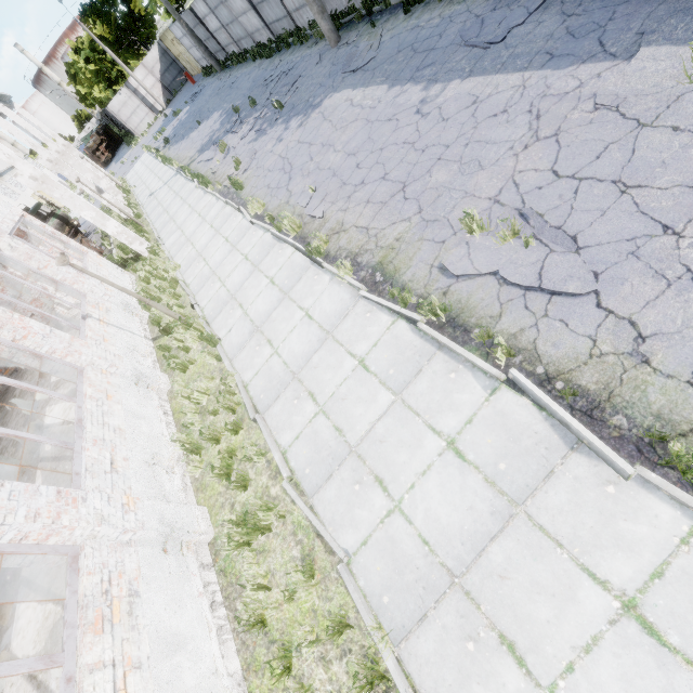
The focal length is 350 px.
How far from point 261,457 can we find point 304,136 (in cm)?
1035

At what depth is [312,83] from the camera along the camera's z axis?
1334 cm

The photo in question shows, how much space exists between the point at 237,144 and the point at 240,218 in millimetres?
6411

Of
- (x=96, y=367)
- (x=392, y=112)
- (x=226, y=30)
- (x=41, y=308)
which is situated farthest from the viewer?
(x=226, y=30)

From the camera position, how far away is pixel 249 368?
24.3 feet

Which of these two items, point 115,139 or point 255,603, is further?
point 115,139

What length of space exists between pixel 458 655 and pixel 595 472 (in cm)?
220

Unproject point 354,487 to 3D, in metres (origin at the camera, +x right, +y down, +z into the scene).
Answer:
(0.11, 1.94, 4.75)

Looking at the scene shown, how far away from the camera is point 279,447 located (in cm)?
588

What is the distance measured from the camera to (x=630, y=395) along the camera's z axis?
3.47 meters

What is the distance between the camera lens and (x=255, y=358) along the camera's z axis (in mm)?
7445

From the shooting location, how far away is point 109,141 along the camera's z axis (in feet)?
159

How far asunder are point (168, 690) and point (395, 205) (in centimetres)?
794

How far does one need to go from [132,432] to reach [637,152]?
30.9ft

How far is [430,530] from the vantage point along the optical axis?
3.97 metres

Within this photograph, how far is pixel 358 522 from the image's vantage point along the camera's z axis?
450cm

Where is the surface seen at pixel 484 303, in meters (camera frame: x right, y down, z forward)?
(1.94, -0.60, 4.87)

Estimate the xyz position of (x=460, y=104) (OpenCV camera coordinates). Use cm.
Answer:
(240, -508, 727)

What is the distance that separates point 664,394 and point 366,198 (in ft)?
20.8

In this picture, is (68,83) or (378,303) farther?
(68,83)

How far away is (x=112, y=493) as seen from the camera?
17.6 ft

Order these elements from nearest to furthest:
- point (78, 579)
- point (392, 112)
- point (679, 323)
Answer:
point (679, 323) → point (78, 579) → point (392, 112)

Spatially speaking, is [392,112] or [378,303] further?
[392,112]
